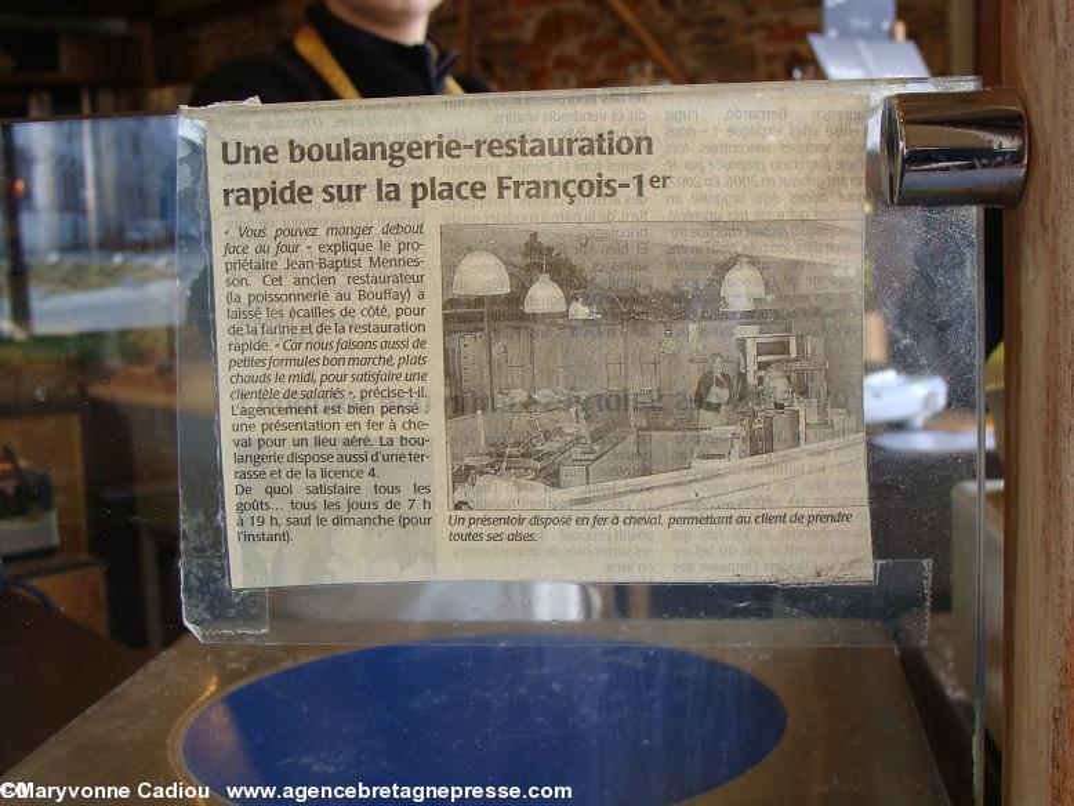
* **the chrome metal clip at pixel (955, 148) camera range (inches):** 13.4
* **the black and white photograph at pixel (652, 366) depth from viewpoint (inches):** 14.6
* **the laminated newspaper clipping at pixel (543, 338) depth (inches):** 14.7
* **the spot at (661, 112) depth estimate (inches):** 14.4
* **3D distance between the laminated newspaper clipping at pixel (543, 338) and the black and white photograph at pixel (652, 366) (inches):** 1.0
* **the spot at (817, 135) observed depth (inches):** 14.3
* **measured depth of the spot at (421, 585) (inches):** 15.2
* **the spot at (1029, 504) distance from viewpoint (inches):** 13.8
